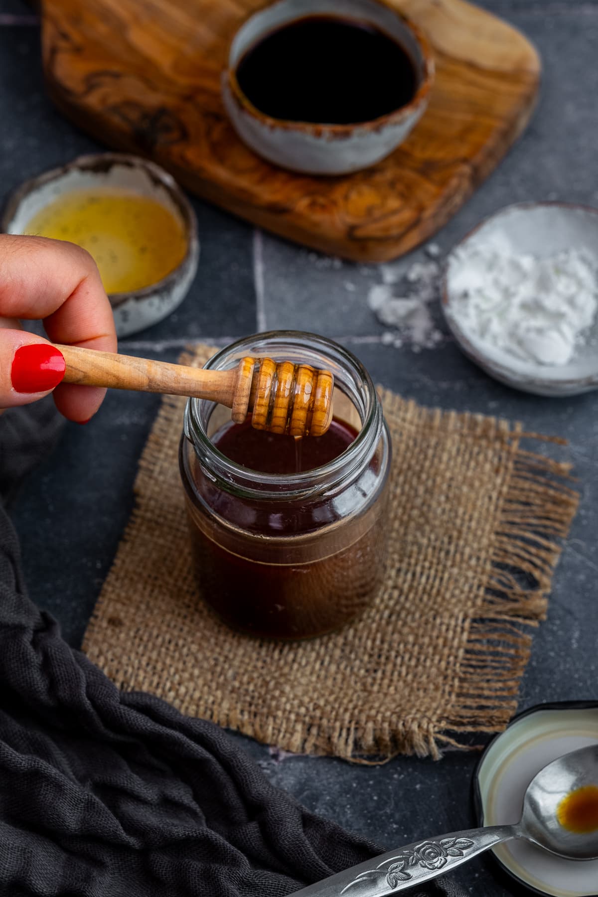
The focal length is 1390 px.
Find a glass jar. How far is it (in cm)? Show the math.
Pixel: (290, 517)
Endpoints: (279, 638), (303, 334)
Size in the image = sqrt((303 - 279)^2 + (638 - 334)^2) = 305 px
Actual size ≈ 10.5 cm
Distance = focal length * actual size / size in the image = 1390 * 10.5 / 305 = 47.9 cm
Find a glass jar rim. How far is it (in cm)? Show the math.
Pixel: (304, 477)
Endpoints: (200, 463), (370, 376)
Size in the image = sqrt((370 - 200)^2 + (463 - 376)^2) = 191 px
Actual size ≈ 6.3 cm
Distance = focal length * actual size / size in the image = 1390 * 6.3 / 191 = 45.8 cm
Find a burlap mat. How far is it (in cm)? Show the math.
Pixel: (410, 626)
Endpoints: (94, 659), (557, 554)
Size in the image = sqrt((557 - 94)^2 + (659 - 554)^2) = 475 px
Actual size ≈ 18.0 cm
Distance = focal length * actual size / size in the image = 1390 * 18.0 / 475 = 52.7 cm
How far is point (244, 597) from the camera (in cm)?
49.8
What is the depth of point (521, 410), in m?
0.582
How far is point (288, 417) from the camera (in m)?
0.441
